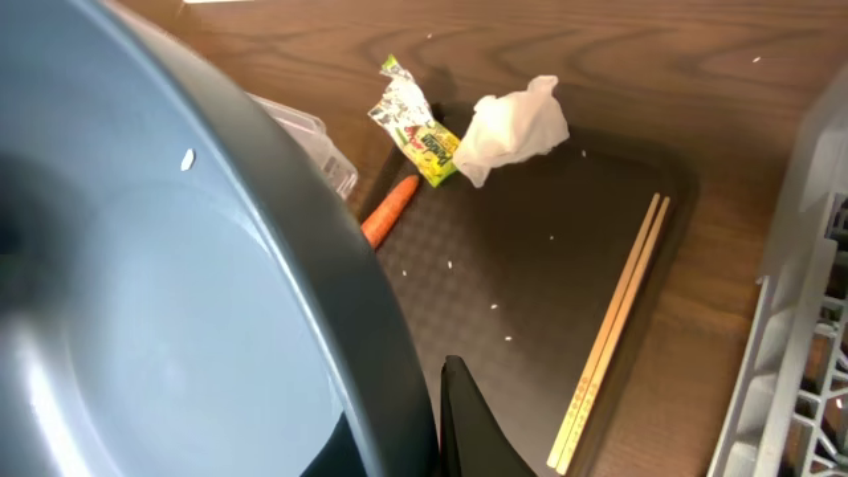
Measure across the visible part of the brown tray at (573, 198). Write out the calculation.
Real size ≈ 25.4 cm
Edge pixels: (392, 230), (646, 329)
Size in pixels = √((646 - 392)² + (329 - 230)²) = 273 px
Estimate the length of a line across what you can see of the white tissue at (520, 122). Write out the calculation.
Real size ≈ 11.5 cm
Edge pixels: (453, 156), (558, 103)
Size in pixels = √((558 - 453)² + (156 - 103)²) = 118 px
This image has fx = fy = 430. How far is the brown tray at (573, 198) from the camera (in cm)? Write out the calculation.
Depth = focal length × real size / size in pixels = 430 × 25.4 / 273 = 40.0 cm
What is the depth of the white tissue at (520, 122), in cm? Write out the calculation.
Depth = focal length × real size / size in pixels = 430 × 11.5 / 118 = 41.9 cm
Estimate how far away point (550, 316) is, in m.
0.37
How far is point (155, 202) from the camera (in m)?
0.12
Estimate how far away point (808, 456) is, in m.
0.27
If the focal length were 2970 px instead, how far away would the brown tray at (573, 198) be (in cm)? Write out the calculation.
Depth = focal length × real size / size in pixels = 2970 × 25.4 / 273 = 276.3 cm
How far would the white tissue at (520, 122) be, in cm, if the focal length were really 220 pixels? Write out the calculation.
Depth = focal length × real size / size in pixels = 220 × 11.5 / 118 = 21.4 cm
